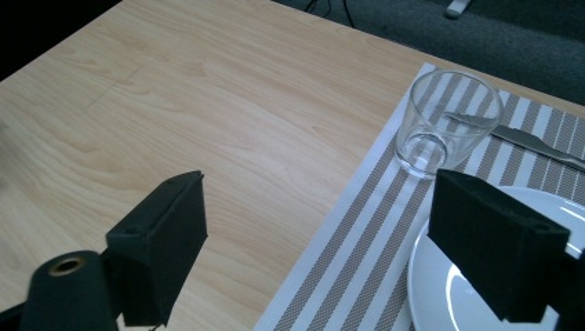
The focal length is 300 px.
Input: camera to the surface at [88, 217] distance pls
(Unit: cm) Roughly is fine. Reply in plain English.
Output: Depth: 31 cm.
Input: Checking: how far is the striped placemat @ [359, 242] from my camera right now in cm? Roughly is fine. Reply in plain English.
Output: The depth is 28 cm.
Input: distance from camera to the white plate @ [432, 288] in cm? Roughly is fine. Reply in plain English.
Output: Its depth is about 25 cm.
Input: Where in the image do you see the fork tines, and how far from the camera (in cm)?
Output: This photo doesn't show any fork tines.
Input: Give a pixel on the knife, and its distance along the optical axis in cm.
Output: [530, 141], 31 cm
